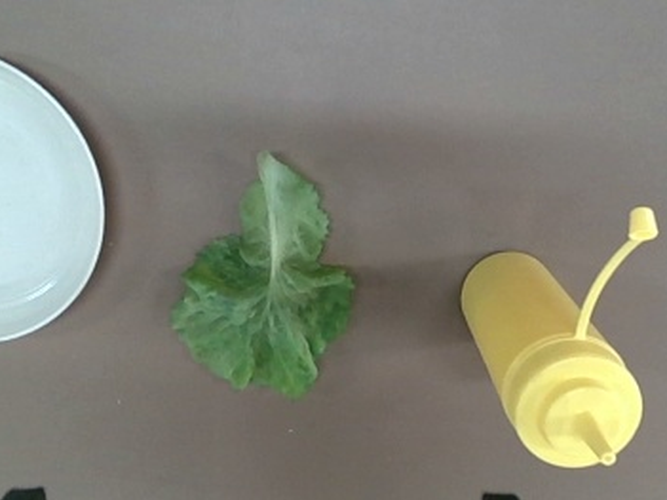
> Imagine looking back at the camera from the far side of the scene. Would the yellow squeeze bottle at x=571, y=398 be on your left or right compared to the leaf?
left
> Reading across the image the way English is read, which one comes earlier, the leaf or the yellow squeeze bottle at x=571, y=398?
the leaf
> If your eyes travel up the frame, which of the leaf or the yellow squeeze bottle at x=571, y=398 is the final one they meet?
the leaf
